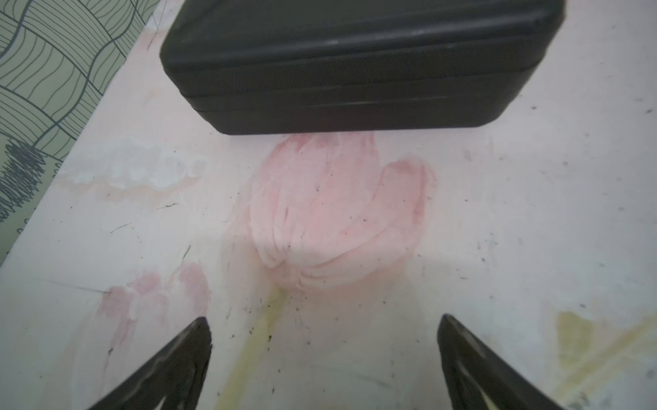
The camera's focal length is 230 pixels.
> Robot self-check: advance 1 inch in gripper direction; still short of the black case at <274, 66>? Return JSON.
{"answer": true}
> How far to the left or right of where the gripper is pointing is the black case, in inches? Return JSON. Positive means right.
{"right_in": -0.9}
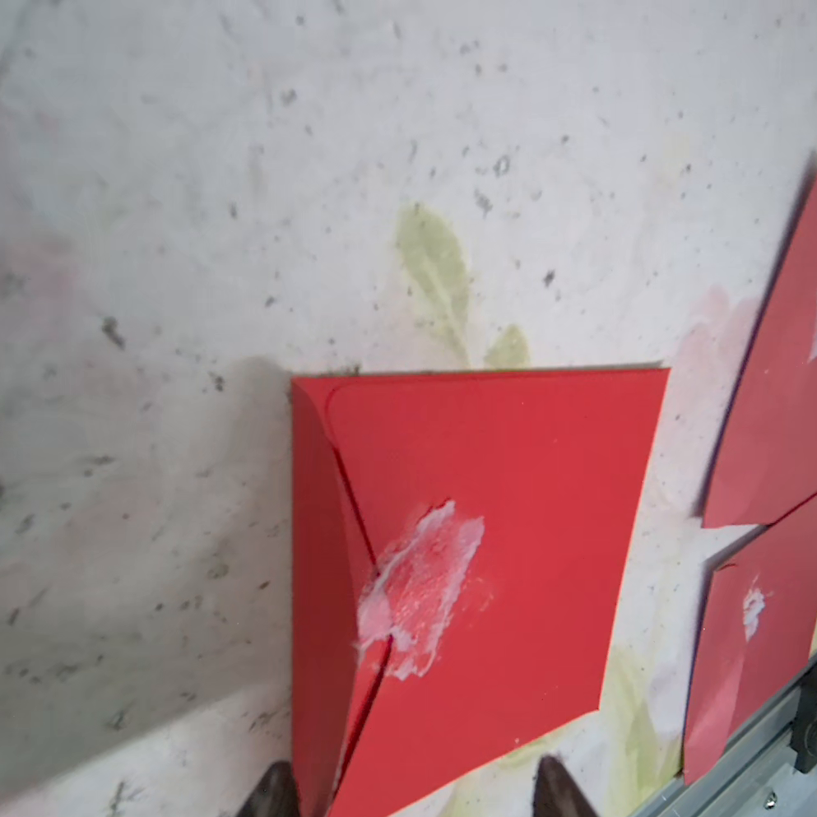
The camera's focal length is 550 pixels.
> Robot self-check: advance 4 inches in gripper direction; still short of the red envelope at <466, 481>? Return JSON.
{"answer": false}
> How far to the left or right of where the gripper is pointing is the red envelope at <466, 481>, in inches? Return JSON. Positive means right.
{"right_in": 0.5}
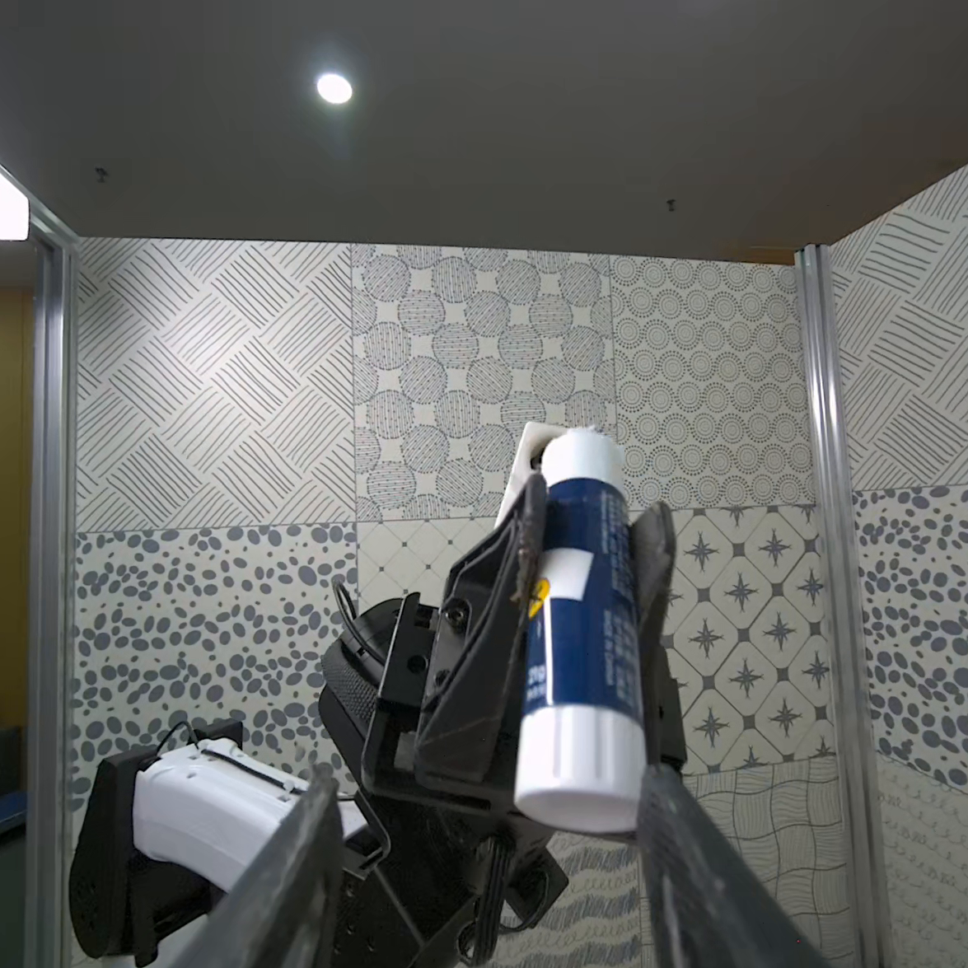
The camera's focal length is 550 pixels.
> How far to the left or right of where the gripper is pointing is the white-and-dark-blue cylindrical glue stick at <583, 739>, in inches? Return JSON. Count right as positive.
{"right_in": 0.7}
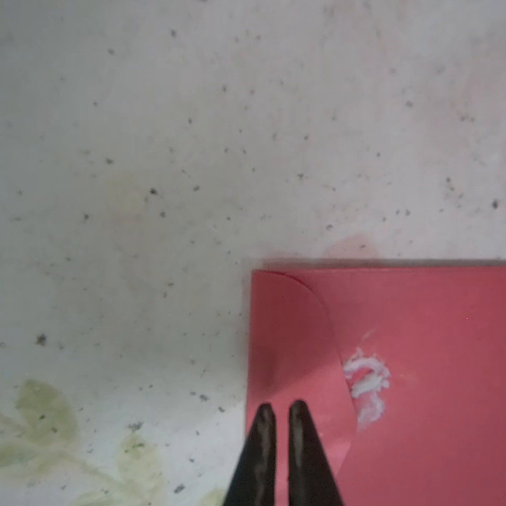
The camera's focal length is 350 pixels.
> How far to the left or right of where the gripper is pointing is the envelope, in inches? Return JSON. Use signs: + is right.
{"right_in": 1.7}
